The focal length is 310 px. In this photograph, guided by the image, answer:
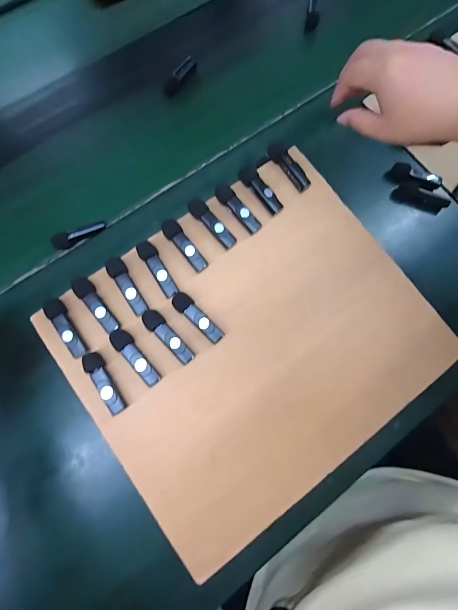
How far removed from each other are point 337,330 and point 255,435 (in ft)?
0.456

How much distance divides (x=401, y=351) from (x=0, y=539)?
0.446m

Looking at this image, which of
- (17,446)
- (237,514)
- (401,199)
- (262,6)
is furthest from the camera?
(262,6)

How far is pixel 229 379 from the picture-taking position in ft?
1.051

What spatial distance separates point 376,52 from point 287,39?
286 mm

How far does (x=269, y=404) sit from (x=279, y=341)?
65mm

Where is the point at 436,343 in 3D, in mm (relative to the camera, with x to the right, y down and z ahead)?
(222, 41, 334)

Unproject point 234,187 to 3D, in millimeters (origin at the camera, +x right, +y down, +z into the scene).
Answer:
(6, -131, 342)

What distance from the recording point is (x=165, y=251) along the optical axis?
327 mm

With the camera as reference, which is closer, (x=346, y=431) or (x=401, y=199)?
(x=346, y=431)

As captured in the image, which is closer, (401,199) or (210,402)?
(210,402)

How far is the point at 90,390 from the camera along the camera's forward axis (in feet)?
0.979

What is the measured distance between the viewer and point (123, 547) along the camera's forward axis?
39.3cm

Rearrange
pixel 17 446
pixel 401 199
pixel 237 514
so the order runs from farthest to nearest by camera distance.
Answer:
1. pixel 401 199
2. pixel 17 446
3. pixel 237 514

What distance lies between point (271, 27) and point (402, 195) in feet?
1.148

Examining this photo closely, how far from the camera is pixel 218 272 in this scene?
0.335 metres

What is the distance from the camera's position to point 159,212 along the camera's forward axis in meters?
0.399

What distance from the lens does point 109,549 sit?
15.13 inches

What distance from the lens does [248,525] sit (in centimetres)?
29.0

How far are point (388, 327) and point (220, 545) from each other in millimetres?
270

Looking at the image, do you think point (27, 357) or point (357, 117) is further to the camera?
point (27, 357)

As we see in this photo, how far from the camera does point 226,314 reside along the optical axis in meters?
0.331

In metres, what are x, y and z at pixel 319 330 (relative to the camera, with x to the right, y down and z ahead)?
(0.096, 0.027, 0.334)
